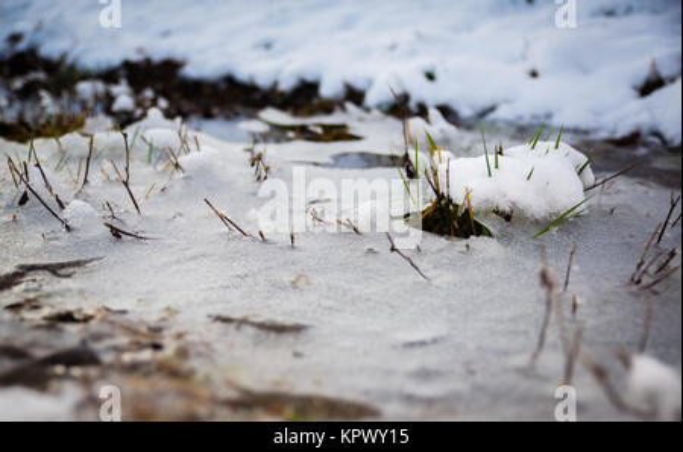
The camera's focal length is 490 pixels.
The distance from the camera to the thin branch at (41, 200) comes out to 0.673 m.
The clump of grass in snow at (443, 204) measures 0.112 m across.
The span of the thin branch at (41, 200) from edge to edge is 0.005 m.
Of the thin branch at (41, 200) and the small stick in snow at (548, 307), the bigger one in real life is the thin branch.
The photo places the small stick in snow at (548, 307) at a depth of 0.445 m.
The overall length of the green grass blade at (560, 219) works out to 0.093 m.
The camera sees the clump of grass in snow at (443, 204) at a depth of 0.675 m.
